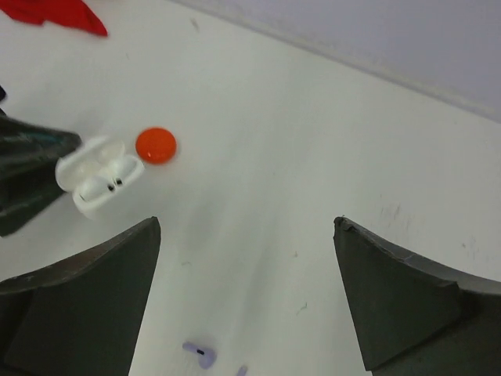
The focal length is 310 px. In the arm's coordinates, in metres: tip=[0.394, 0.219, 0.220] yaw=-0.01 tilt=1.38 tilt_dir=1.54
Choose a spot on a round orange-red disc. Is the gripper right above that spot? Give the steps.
Round orange-red disc: at (155, 144)
Going straight down, the gripper lands at: (223, 293)
Offset right in the picture: about -0.091 m
Offset up in the picture: about 0.166 m
Picture right, in the arm's axes = (cos(yaw), sin(yaw)) = (cos(-0.01), sin(-0.01)) = (1.000, -0.010)
Picture up, in the arm's axes = (-sin(yaw), cos(yaw)) = (0.010, 1.000)
Move = offset right * picture right + offset up * picture up = -0.091 * (1.000, -0.010) + 0.166 * (0.010, 1.000) = (-0.089, 0.167) m
Target = tip + move = (0.394, 0.219) + (-0.089, 0.167) = (0.305, 0.386) m
Distance to move = sqrt((-0.089)^2 + 0.167^2) = 0.189 m
Lined up (within 0.02 m)? 0.189 >= 0.02, so no
